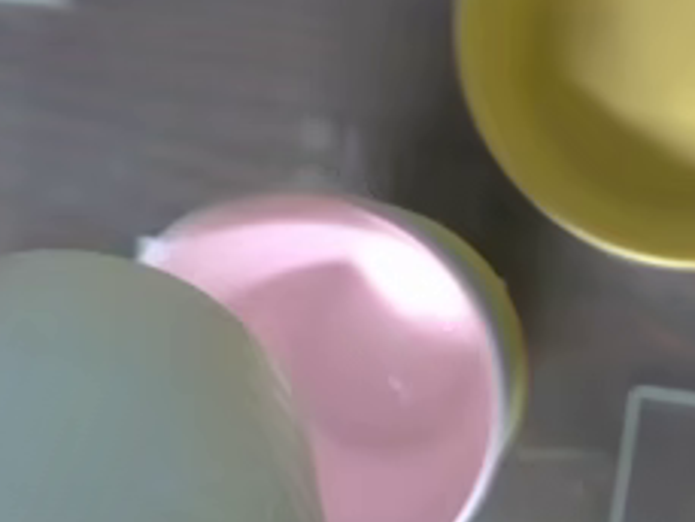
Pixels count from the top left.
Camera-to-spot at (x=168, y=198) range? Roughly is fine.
Around 33 cm.

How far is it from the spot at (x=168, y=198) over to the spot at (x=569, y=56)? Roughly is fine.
Best guess: 14 cm.

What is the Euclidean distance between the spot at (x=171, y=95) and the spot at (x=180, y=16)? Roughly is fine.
Best guess: 3 cm.

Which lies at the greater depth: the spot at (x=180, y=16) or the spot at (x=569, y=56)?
The spot at (x=180, y=16) is the more distant one.

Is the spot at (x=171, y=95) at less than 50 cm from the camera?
Yes

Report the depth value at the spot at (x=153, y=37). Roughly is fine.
34 cm or so.

